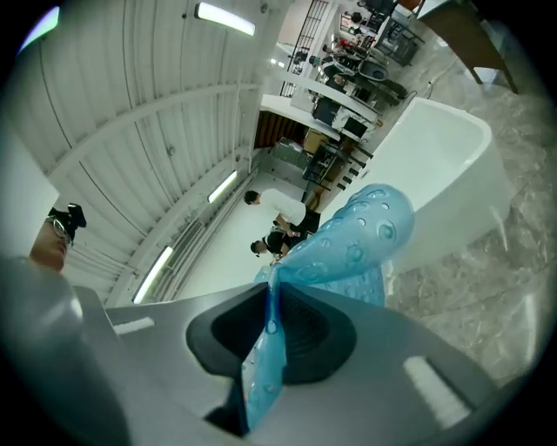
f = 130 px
### Tell me how far it is between pixel (227, 188) and pixel (160, 158). In metres, please. Round it.
roughly 2.8 metres

### Guess how far pixel (285, 182) is from the lens. In metres, please. Round it.
roughly 5.8 metres

### From the camera, how far is pixel (160, 158) in metres? Round it.
roughly 1.5 metres

### how far away is pixel (218, 145) from the camera in this shot
In metres, please. Round it.
roughly 2.7 metres

### Who is nearer to the camera, pixel (278, 171) or pixel (184, 242)?
pixel (184, 242)

